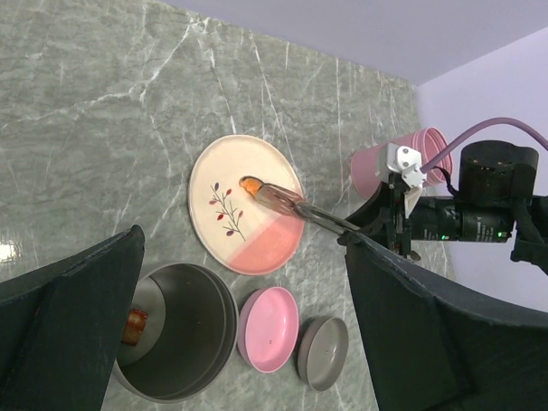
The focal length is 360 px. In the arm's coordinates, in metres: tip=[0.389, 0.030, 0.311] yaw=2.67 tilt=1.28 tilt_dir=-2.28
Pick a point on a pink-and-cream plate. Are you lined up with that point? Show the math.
Pink-and-cream plate: at (250, 238)
Spot straight below the gripper: (83, 280)
Offset right in the image ≈ 0.213 m
Offset up in the image ≈ 0.073 m
Image right, in the arm's axes = (cos(yaw), sin(yaw)) = (cos(2.67), sin(2.67)) = (-0.891, 0.454)
Image up, in the arm's axes = (-sin(yaw), cos(yaw)) = (-0.454, -0.891)
Move = offset right × image right + offset up × image up = 0.213 × (-0.891, 0.454) + 0.073 × (-0.454, -0.891) = (-0.223, 0.032) m
Goal = tip + move = (0.389, 0.030) + (-0.223, 0.032) = (0.166, 0.062) m
Distance to move = √((-0.223)² + 0.032²) = 0.225 m
Lined up (within 0.02 m)? 0.225 ≥ 0.02, so no
